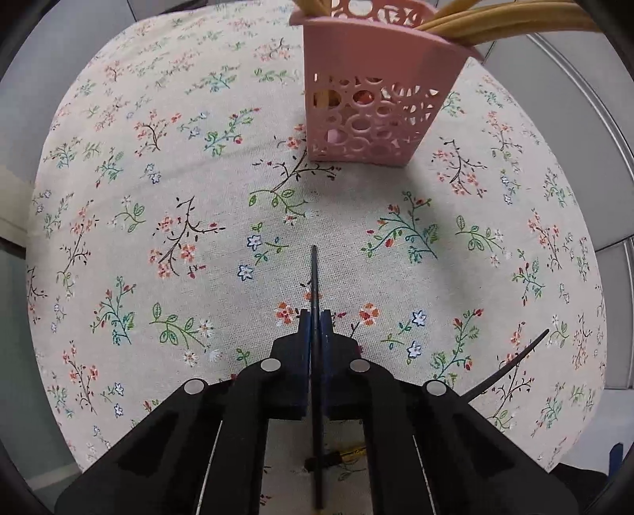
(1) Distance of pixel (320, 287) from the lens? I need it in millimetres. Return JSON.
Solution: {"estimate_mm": 133}
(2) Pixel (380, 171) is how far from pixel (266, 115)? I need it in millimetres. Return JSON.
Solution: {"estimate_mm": 96}
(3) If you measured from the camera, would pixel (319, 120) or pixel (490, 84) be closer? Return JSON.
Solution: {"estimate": "pixel (319, 120)"}
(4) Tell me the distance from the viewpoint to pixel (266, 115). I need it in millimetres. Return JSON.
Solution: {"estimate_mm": 161}
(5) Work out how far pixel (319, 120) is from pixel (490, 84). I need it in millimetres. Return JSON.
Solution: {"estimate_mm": 282}
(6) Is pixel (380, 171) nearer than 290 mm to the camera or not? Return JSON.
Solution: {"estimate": true}
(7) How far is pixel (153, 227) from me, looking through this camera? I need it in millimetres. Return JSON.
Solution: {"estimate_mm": 139}
